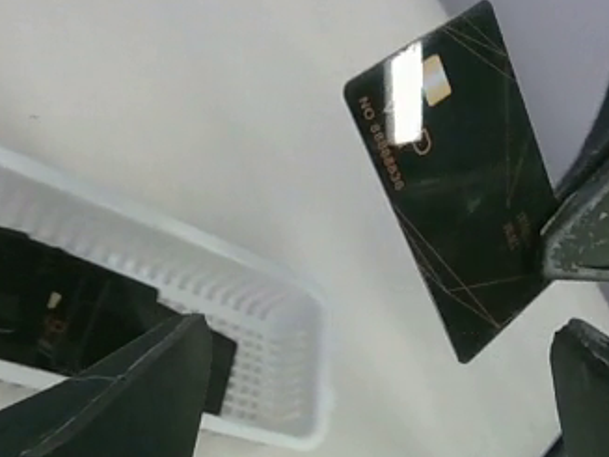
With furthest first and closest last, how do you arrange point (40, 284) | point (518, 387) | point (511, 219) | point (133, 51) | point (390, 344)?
1. point (518, 387)
2. point (390, 344)
3. point (133, 51)
4. point (40, 284)
5. point (511, 219)

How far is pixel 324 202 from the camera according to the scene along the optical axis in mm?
547

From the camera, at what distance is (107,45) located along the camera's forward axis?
1.570 ft

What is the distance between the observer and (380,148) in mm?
181

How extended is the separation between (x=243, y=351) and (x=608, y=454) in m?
0.349

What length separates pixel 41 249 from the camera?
1.263 ft

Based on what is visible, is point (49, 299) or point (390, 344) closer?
point (49, 299)

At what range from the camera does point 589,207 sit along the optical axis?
0.690 feet

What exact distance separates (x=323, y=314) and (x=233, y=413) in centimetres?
7.9

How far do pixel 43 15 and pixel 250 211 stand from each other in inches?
6.84

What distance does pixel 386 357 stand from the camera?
1.704 ft

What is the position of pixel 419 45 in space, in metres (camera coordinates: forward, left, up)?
(0.182, -0.029, 0.046)

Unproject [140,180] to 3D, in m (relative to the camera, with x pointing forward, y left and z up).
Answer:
(0.451, 0.098, 0.029)

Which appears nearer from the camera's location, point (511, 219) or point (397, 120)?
point (397, 120)

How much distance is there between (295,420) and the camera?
1.382 ft

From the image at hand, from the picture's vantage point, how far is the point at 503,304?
0.671 ft

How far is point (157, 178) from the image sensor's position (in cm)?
46.0

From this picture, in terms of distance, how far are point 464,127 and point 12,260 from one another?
0.264 metres

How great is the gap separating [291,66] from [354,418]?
28.3 cm

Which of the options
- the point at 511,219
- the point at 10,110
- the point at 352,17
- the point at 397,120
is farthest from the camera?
the point at 352,17

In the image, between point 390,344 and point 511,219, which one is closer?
point 511,219

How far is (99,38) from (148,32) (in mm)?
39

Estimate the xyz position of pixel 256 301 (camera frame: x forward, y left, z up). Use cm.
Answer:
(45.4, 2.9, -4.5)
